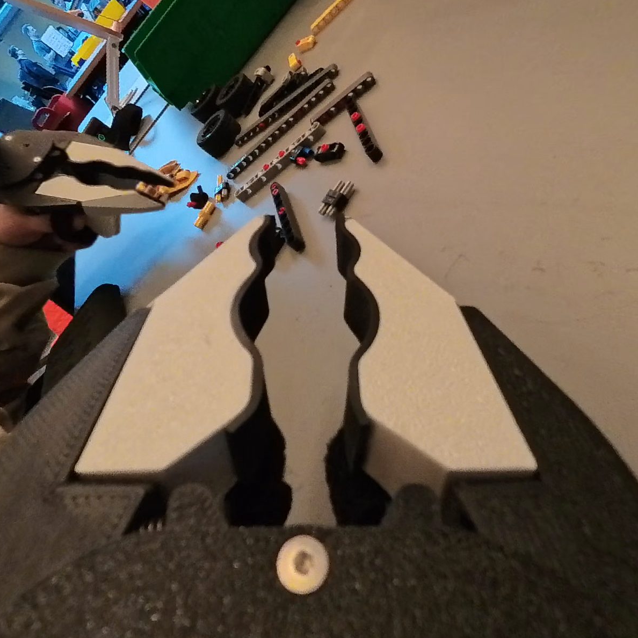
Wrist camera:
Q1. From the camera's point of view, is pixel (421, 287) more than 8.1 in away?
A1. No

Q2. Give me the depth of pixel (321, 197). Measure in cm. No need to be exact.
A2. The camera is 26 cm from pixel (321, 197).

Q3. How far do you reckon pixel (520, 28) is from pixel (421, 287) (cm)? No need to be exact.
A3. Roughly 20 cm in a straight line.

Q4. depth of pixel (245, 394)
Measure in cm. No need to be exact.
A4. Somewhere near 8 cm.

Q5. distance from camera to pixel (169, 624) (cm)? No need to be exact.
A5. It's 5 cm away.

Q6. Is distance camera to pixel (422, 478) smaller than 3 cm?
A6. No

